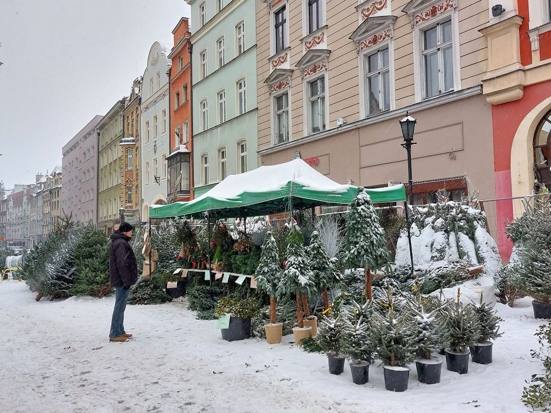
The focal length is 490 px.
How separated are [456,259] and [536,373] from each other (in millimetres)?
4246

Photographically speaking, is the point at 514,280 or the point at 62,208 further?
the point at 62,208

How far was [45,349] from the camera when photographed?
7445mm

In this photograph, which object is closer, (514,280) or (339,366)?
(339,366)

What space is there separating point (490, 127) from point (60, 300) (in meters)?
12.0

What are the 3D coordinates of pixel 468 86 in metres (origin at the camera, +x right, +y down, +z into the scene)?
(4.82, -3.00, 12.23)

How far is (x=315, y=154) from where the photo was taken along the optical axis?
58.3 feet

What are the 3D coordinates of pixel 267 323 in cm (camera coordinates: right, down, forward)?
(-11, 171, 713)

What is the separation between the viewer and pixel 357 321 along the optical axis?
5.34m

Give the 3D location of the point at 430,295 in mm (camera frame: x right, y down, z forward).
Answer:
(2127, 1228, 6711)

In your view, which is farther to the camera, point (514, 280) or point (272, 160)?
point (272, 160)

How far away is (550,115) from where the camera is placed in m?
10.9

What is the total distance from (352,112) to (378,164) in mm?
2224

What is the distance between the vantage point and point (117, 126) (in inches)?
1789

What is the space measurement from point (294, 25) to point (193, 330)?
14.3m

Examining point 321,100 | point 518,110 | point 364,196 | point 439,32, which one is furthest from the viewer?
point 321,100

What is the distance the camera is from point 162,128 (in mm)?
33875

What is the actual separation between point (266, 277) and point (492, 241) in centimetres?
474

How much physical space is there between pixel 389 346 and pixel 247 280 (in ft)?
15.9

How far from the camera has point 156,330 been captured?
8.48m

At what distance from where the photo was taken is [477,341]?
5.36m

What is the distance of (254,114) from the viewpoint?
71.6 ft

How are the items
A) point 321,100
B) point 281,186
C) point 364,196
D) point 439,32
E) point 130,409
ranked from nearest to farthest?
point 130,409
point 364,196
point 281,186
point 439,32
point 321,100
